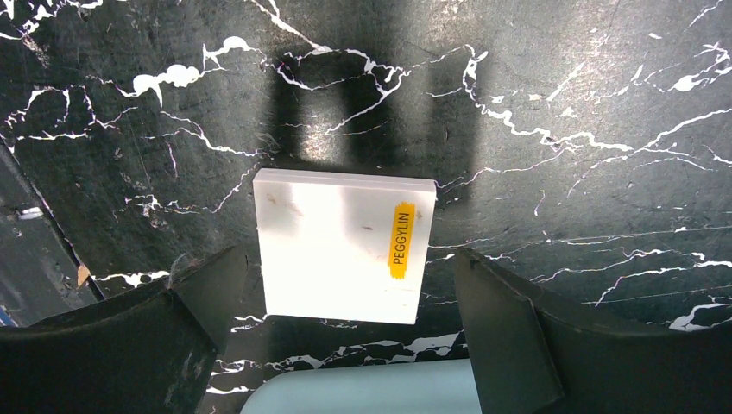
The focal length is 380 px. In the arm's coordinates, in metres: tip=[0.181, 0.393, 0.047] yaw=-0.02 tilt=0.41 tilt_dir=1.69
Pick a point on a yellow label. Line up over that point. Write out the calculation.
Yellow label: pixel (402, 224)
Where the gripper would land: (350, 234)
Error right in the image ~ 0.022 m
Error up in the image ~ 0.005 m
Image right, in the arm's axes = (cos(yaw), sin(yaw)) = (cos(-0.02), sin(-0.02)) = (1.000, -0.020)
Image up, in the arm's axes = (-sin(yaw), cos(yaw)) = (0.020, 1.000)
Move = error right * image right + error up * image up = 0.022 * (1.000, -0.020) + 0.005 * (0.020, 1.000) = (0.022, 0.005) m
New position = tip + move = (0.181, 0.393) + (0.022, 0.005) = (0.203, 0.398) m
Distance to move = sqrt(0.022**2 + 0.005**2) = 0.023 m
Lined up to begin with (within 0.02 m)? 0.023 >= 0.02, so no
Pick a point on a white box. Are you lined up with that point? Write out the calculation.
White box: pixel (343, 223)
Where the gripper would land: (350, 234)
Error right in the image ~ -0.003 m
Error up in the image ~ 0.005 m
Image right, in the arm's axes = (cos(yaw), sin(yaw)) = (cos(-0.02), sin(-0.02)) = (1.000, -0.020)
Image up, in the arm's axes = (-sin(yaw), cos(yaw)) = (0.020, 1.000)
Move = error right * image right + error up * image up = -0.003 * (1.000, -0.020) + 0.005 * (0.020, 1.000) = (-0.003, 0.005) m
New position = tip + move = (0.181, 0.393) + (-0.003, 0.005) = (0.178, 0.398) m
Distance to move = sqrt((-0.003)**2 + 0.005**2) = 0.006 m
Lined up (within 0.02 m)? 0.006 < 0.02, so yes
